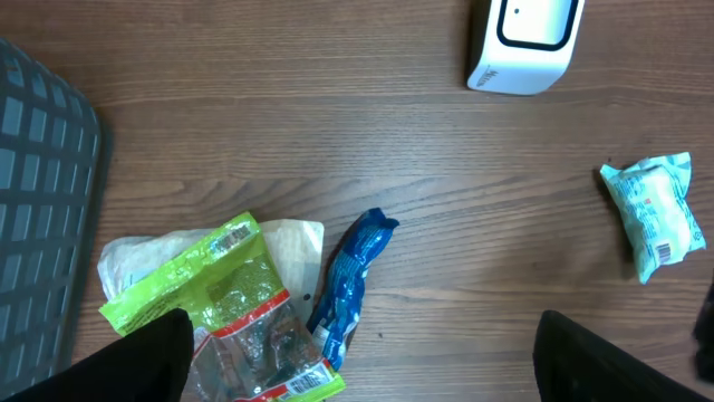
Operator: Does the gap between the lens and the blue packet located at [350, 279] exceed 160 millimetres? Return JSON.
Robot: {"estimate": true}
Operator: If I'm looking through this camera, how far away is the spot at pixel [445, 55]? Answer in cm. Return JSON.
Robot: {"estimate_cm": 40.7}
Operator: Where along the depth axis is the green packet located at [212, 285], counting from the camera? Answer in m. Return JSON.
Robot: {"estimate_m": 0.316}
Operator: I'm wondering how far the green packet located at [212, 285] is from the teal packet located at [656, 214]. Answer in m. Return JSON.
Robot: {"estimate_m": 0.440}
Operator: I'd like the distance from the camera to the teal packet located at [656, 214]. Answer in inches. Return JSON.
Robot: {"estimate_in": 14.5}
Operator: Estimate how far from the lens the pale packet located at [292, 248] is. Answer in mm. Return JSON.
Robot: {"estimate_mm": 375}
